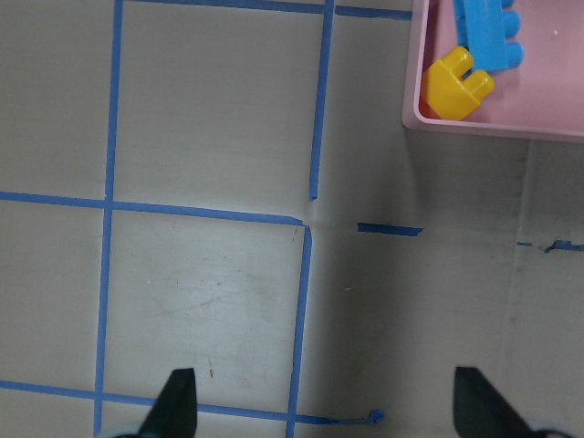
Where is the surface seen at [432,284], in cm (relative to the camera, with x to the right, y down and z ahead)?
(16.1, 7.3, 49.1)

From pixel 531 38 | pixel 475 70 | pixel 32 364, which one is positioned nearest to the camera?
pixel 475 70

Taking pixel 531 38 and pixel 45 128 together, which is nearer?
pixel 531 38

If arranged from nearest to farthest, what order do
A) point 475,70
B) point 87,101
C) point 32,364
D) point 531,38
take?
point 475,70 < point 531,38 < point 87,101 < point 32,364

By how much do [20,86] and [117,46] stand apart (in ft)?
0.414

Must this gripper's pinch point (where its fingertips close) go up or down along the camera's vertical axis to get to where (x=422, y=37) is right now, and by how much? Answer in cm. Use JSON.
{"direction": "up", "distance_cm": 22.4}

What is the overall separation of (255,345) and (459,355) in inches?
9.49

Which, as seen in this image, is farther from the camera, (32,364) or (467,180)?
(32,364)

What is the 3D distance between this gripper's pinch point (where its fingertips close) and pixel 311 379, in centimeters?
37.2

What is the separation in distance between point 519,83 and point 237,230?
14.00 inches

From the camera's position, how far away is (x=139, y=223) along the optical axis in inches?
19.83

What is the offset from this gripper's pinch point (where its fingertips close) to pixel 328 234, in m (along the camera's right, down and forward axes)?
(0.028, -0.042, 0.332)

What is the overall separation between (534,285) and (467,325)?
88mm

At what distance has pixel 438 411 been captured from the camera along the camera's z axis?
1.649 ft

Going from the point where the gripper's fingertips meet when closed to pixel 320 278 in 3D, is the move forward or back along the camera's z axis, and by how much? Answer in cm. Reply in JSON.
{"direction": "forward", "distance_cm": 33.7}

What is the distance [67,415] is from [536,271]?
59.3cm

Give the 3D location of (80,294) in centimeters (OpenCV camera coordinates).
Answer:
(-26.0, 8.9, 51.5)

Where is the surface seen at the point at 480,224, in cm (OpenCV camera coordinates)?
(21.2, 0.4, 48.2)

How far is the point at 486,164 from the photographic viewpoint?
476 mm

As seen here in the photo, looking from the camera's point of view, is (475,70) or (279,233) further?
(279,233)

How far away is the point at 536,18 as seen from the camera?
1.503 feet

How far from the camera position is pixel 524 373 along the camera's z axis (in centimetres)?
49.3

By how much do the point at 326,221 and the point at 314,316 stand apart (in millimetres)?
114

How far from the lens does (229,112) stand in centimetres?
48.7

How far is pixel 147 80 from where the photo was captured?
19.25 inches

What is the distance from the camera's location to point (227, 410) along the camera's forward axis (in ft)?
1.697

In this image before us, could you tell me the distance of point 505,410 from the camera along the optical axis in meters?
0.114
